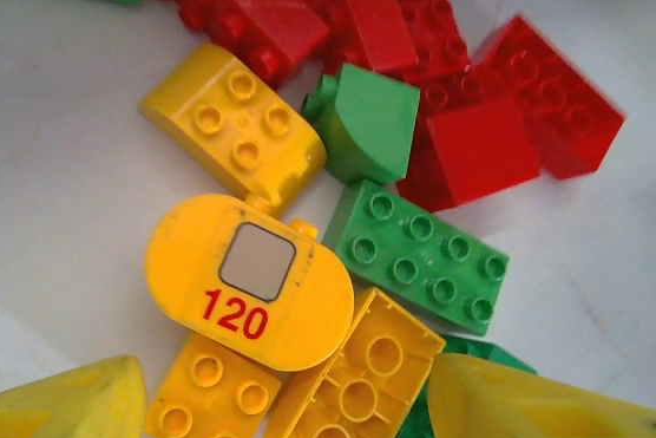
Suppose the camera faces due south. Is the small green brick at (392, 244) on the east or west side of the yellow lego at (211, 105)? west
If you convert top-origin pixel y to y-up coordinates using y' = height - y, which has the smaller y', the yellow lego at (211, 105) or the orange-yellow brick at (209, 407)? the orange-yellow brick
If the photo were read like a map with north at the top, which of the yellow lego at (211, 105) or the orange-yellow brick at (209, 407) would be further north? the yellow lego
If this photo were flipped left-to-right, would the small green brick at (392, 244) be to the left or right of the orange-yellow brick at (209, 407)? left
